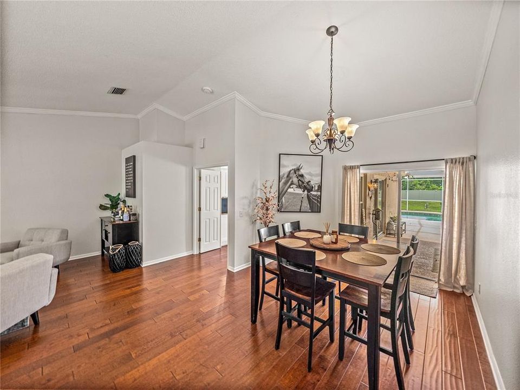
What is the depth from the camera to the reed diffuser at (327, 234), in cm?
241.8
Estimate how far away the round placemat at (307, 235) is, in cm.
291.4
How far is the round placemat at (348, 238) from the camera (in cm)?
270.6
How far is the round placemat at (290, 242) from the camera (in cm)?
249.8
